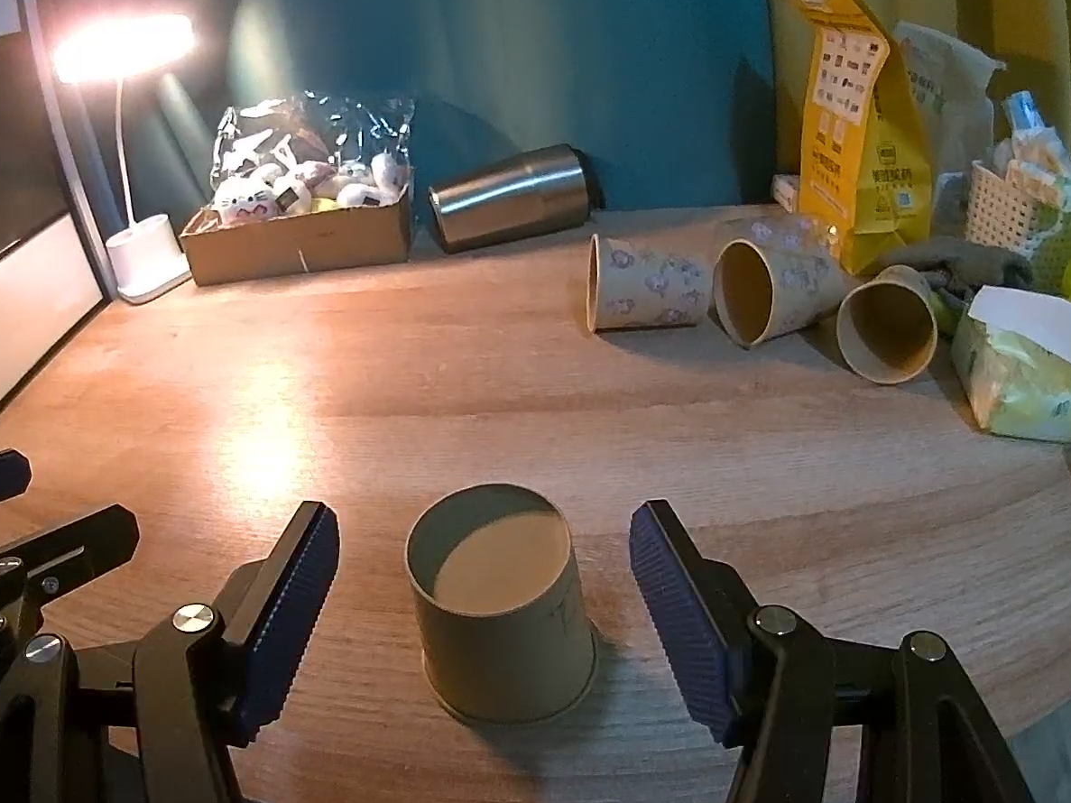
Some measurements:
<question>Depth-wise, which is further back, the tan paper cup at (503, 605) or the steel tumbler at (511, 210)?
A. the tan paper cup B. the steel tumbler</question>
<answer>B. the steel tumbler</answer>
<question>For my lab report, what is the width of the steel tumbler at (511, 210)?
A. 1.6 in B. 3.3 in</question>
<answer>B. 3.3 in</answer>
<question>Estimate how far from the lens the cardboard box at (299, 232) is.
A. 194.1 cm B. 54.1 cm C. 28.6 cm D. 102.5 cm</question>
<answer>B. 54.1 cm</answer>
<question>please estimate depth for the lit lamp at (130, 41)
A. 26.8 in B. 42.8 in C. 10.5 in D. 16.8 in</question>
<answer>D. 16.8 in</answer>
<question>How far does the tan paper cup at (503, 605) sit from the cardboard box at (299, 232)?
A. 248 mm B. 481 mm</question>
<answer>B. 481 mm</answer>
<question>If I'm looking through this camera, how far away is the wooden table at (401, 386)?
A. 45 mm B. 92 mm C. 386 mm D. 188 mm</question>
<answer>C. 386 mm</answer>
